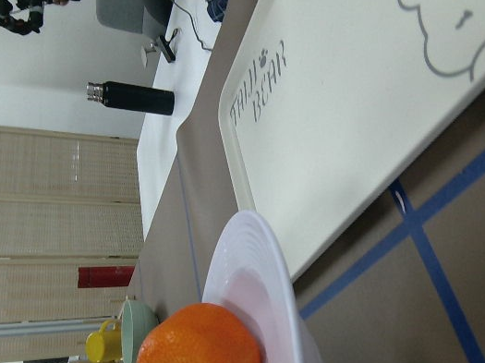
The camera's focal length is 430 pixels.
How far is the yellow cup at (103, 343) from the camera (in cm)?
94.8
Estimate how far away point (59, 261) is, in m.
1.884
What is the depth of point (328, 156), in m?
0.336
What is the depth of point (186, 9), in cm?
113.4
